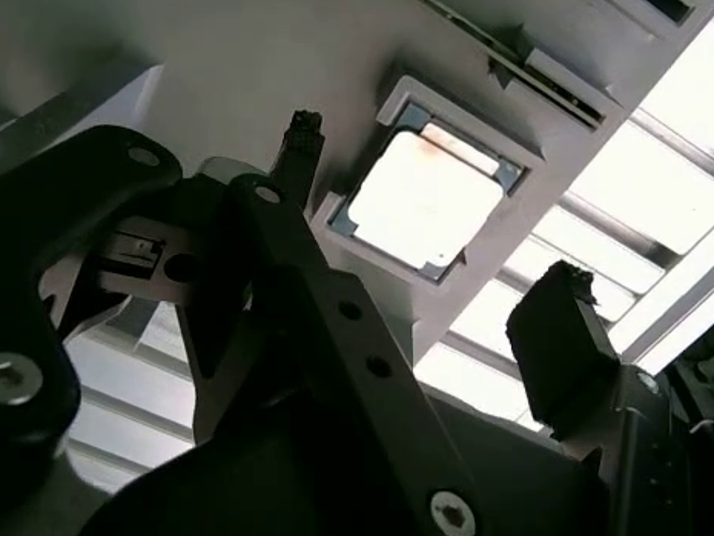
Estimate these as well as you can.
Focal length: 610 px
Q: Depth reading at the point at <415, 117>, in cm?
A: The depth is 19.4 cm.
Q: What's the depth of the point at <407, 128> in this frame, in cm?
A: Roughly 19.5 cm from the viewpoint.
Q: In terms of depth, which comes first from the camera: the point at <579, 429> or the point at <361, 209>?
A: That would be the point at <579, 429>.
